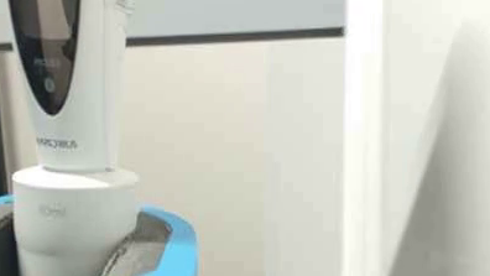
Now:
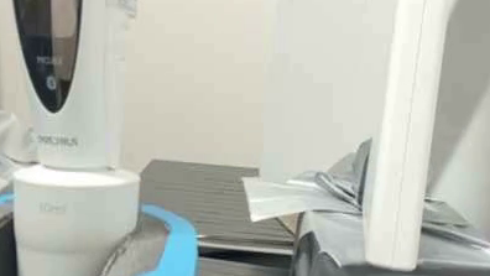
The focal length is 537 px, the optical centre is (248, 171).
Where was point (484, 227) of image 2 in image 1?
out of view
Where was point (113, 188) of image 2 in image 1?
moved
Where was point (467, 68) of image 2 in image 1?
[431, 267]
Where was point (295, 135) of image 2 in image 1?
out of view
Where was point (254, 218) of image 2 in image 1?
out of view
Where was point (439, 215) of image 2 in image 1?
out of view
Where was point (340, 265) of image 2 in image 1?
out of view
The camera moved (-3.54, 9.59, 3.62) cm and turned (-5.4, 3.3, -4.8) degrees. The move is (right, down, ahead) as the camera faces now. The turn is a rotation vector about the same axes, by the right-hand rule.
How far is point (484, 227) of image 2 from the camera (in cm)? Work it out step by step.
Match in image 1: out of view, so can't triangulate
Depth ≈ 30.6 cm
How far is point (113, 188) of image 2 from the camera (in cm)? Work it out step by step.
Match in image 1: it moved, so can't triangulate
Depth ≈ 10.9 cm
